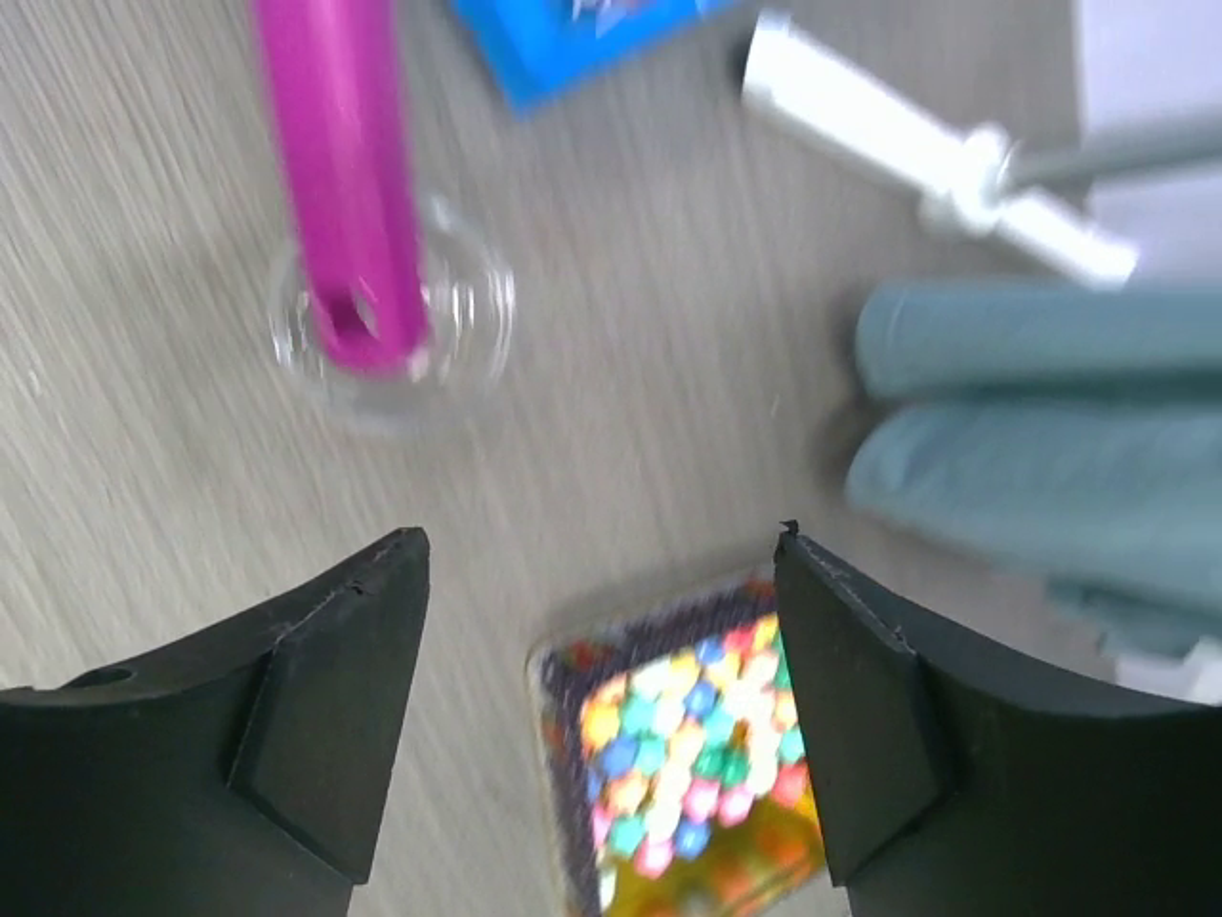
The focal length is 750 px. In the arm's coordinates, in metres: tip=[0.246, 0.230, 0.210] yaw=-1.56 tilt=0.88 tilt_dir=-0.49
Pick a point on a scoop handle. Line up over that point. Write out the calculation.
Scoop handle: pixel (344, 172)
Going straight down, the gripper lands at: (374, 445)
Offset right in the picture ~ -0.040 m
Offset up in the picture ~ 0.073 m
Picture right, in the arm's axes = (cos(yaw), sin(yaw)) = (cos(-1.56), sin(-1.56)) = (0.011, -1.000)
Picture up, in the arm's axes = (-sin(yaw), cos(yaw)) = (1.000, 0.011)
Move = offset right * picture right + offset up * picture up = -0.040 * (0.011, -1.000) + 0.073 * (1.000, 0.011) = (0.073, 0.041) m
Target = tip + move = (0.246, 0.230) + (0.073, 0.041) = (0.319, 0.271) m
Length of the move = sqrt(0.073**2 + 0.041**2) = 0.084 m
Lined up before the move (within 0.02 m)? 0.084 >= 0.02, so no
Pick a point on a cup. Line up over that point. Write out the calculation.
Cup: pixel (466, 318)
Going straight down, the gripper lands at: (374, 445)
Offset right in the picture ~ 0.041 m
Offset up in the picture ~ 0.056 m
Picture right, in the arm's axes = (cos(yaw), sin(yaw)) = (cos(-1.56), sin(-1.56)) = (0.011, -1.000)
Picture up, in the arm's axes = (-sin(yaw), cos(yaw)) = (1.000, 0.011)
Move = offset right * picture right + offset up * picture up = 0.041 * (0.011, -1.000) + 0.056 * (1.000, 0.011) = (0.056, -0.040) m
Target = tip + move = (0.246, 0.230) + (0.056, -0.040) = (0.302, 0.190) m
Length of the move = sqrt(0.056**2 + (-0.040)**2) = 0.069 m
Lined up before the move (within 0.02 m)? 0.069 >= 0.02, so no
